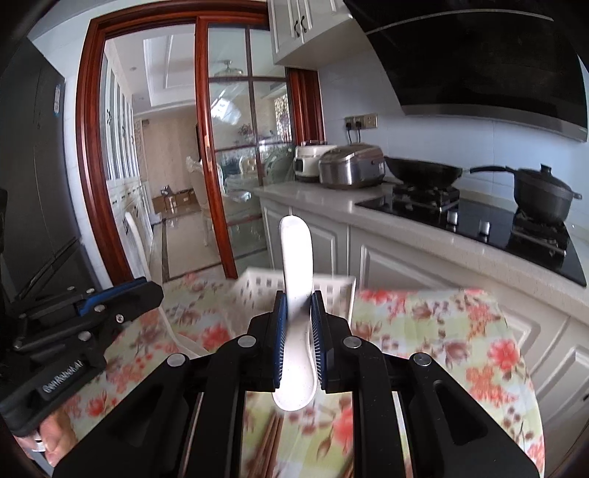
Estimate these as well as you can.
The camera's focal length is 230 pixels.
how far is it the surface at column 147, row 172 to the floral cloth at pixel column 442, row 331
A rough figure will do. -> 5.9m
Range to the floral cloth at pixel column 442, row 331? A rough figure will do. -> 0.3m
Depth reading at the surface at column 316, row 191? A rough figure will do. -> 1.1m
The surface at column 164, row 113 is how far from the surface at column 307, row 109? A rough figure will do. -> 4.5m
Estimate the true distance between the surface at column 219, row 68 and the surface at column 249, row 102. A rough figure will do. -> 0.3m
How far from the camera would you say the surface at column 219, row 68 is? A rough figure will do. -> 1.1m
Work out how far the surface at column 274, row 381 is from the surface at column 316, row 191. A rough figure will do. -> 1.1m
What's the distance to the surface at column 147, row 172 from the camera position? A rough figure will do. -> 4.4m
